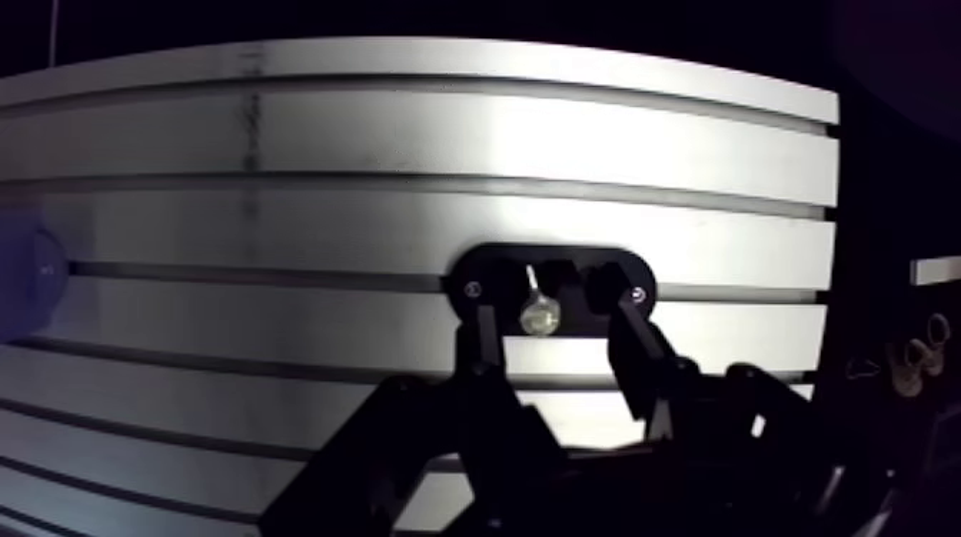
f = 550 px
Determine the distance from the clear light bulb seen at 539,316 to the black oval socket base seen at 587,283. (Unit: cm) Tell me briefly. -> Best guess: 4.8 cm.
